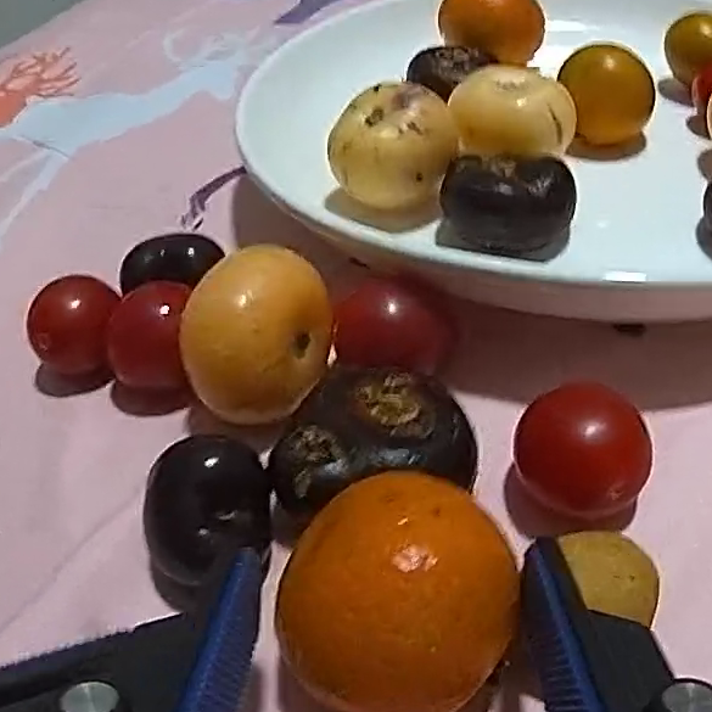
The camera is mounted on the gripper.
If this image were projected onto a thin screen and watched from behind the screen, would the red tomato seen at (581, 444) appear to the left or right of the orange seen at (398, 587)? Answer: Left.
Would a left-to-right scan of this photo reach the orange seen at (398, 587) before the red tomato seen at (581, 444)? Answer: Yes.
